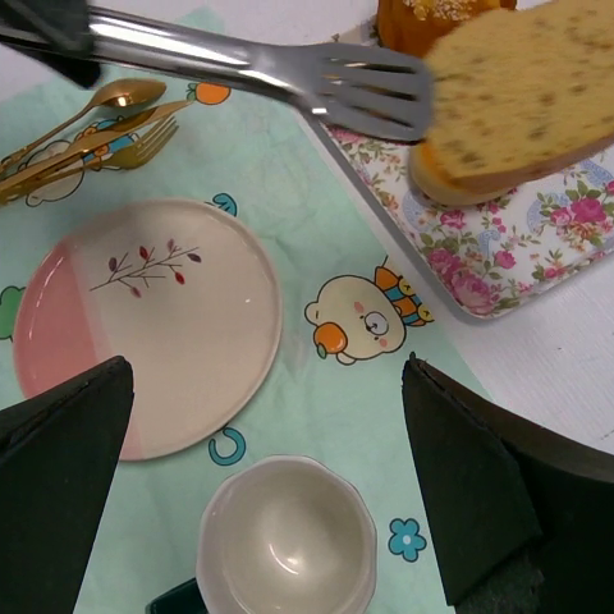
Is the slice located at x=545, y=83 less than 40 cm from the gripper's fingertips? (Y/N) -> Y
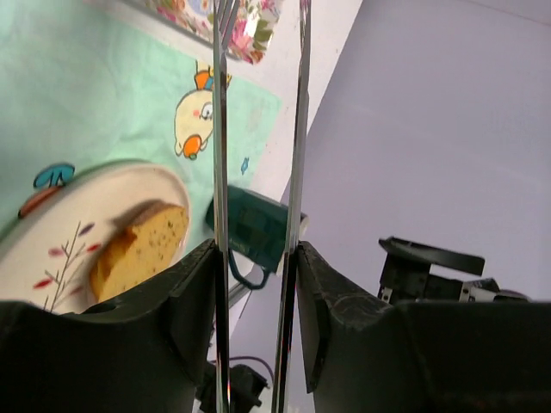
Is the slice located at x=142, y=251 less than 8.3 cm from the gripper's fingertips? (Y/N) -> N
